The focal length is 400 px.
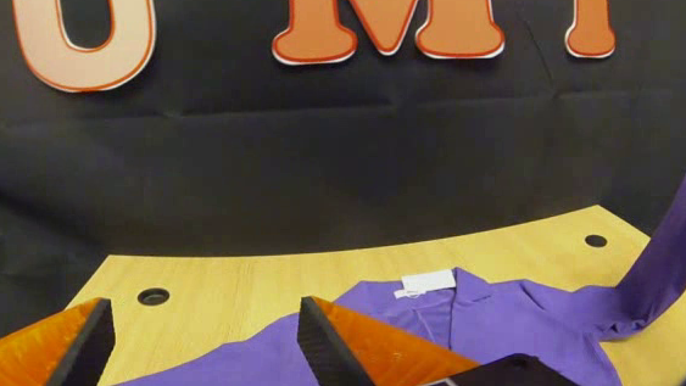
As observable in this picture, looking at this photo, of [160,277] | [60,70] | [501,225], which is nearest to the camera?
[60,70]

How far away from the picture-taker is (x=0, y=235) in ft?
2.043

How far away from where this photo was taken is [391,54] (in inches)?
22.85

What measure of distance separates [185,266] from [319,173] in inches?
12.87

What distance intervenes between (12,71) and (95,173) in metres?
0.281

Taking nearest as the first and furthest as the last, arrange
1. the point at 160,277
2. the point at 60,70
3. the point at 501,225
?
1. the point at 60,70
2. the point at 160,277
3. the point at 501,225

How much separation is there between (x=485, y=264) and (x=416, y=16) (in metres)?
0.506

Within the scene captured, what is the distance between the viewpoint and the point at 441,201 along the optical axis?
0.755 metres

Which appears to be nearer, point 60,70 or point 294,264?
point 60,70

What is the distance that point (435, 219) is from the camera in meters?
0.779

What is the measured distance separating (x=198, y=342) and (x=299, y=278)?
0.765ft

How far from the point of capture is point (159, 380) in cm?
41.4

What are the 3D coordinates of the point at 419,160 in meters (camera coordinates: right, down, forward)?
(0.140, -0.062, 0.695)

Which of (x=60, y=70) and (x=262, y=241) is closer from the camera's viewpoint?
(x=60, y=70)

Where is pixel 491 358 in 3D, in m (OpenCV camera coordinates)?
(0.224, 0.254, 0.464)

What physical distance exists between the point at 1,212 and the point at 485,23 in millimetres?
1053

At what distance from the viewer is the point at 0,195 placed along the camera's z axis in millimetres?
590

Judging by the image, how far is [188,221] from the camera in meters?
0.693

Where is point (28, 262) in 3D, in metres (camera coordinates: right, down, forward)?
(-0.685, 0.216, 0.666)

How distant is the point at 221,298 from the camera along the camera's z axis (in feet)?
2.009

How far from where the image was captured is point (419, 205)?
75.1cm

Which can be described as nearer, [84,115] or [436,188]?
[84,115]

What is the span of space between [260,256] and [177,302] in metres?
0.210
